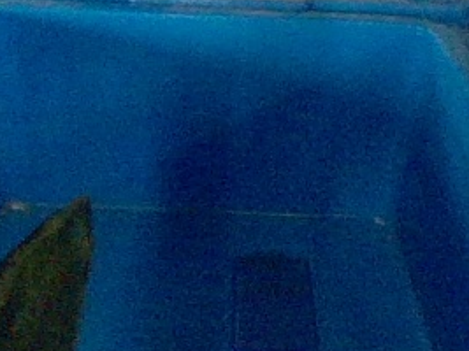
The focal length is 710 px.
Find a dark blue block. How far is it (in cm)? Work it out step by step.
Position in the image: (276, 332)
Opposite edges: (235, 330), (315, 329)
Size in the image = √((315 − 235)² + (330 − 329)²) = 80 px
Physical size ≈ 4.2 cm
Depth = focal length × physical size / size in the image = 710 × 4.2 / 80 = 37.3 cm
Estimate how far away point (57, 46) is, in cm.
47.1
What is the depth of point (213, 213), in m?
0.52
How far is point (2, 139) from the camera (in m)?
0.50
